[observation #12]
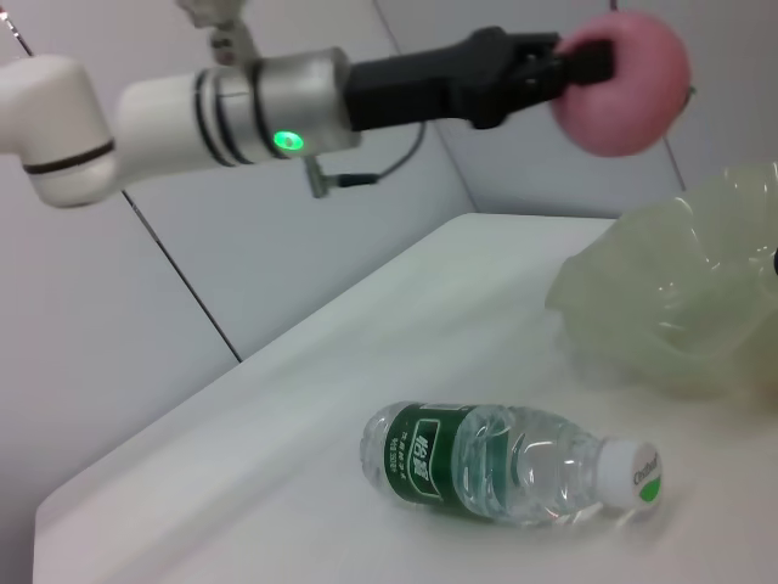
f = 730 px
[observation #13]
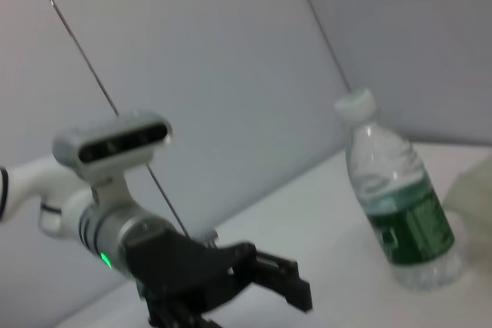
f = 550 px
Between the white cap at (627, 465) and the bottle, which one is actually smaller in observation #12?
the white cap

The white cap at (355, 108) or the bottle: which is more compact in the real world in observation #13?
the white cap

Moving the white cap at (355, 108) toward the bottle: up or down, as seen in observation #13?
down

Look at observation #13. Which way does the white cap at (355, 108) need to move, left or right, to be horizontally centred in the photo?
left

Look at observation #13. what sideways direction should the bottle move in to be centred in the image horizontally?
left

